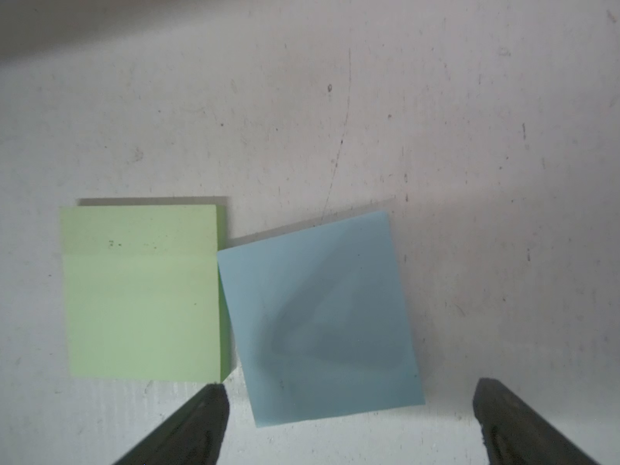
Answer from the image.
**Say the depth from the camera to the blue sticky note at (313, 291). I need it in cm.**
Looks like 11.1 cm.

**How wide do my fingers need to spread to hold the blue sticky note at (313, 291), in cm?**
Approximately 7.5 cm.

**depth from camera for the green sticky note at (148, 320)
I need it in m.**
Estimated at 0.124 m.

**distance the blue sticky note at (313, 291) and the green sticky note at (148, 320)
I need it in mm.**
Estimated: 82 mm.

